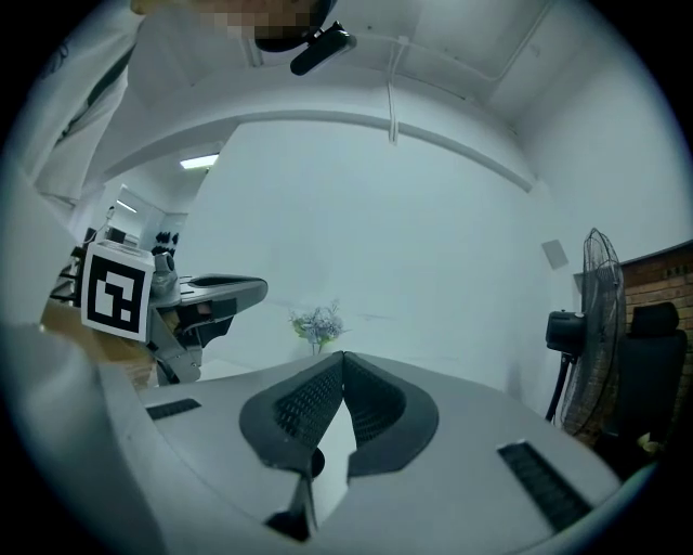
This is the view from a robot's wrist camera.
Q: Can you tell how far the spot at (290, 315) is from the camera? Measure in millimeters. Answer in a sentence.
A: The spot at (290, 315) sits about 580 mm away.
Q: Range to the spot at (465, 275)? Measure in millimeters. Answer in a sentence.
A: Its depth is about 681 mm.
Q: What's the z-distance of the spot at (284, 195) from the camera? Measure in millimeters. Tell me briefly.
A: 679 mm.
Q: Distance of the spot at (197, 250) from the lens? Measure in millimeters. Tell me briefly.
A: Approximately 594 mm.
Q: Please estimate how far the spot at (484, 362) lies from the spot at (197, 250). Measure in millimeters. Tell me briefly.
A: 1460 mm or so.
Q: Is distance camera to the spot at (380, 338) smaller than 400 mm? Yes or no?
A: no
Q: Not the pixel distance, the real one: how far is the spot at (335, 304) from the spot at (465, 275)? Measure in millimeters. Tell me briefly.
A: 619 mm or so.
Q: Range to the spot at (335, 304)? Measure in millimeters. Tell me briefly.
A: 607 mm.
